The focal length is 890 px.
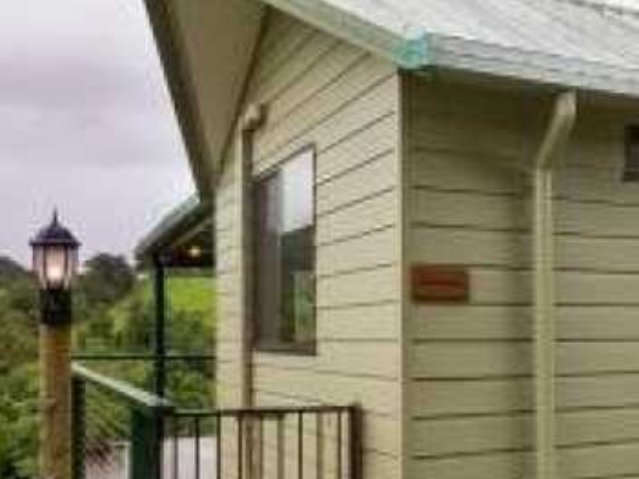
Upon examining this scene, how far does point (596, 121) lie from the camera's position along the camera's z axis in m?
4.88

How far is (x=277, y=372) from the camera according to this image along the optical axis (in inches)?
244

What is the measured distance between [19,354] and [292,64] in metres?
16.0

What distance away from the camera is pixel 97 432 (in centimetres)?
818

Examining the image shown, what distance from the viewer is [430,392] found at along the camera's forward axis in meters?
4.28

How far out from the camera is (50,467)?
3911 millimetres

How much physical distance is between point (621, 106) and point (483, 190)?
986 mm

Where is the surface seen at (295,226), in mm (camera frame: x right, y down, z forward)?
(-154, -75, 5946)

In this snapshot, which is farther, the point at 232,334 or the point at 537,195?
the point at 232,334

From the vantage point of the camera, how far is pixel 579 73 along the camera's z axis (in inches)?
172

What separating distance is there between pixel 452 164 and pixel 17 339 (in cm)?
1807

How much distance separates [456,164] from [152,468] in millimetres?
2082

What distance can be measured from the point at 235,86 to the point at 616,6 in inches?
122

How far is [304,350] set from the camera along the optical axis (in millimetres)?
5631

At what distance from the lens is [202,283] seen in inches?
842

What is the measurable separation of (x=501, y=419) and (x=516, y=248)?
2.89ft

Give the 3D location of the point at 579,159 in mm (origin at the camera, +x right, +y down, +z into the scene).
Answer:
(1402, -424, 4808)

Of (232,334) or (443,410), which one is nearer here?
(443,410)

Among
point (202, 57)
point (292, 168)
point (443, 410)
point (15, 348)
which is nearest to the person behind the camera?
point (443, 410)

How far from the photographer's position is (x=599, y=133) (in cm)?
488

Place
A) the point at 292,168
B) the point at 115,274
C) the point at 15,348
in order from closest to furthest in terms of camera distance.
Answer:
the point at 292,168
the point at 15,348
the point at 115,274

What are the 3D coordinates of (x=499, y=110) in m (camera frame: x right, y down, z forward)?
(0.93, -0.65, 4.63)

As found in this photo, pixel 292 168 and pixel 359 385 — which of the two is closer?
pixel 359 385
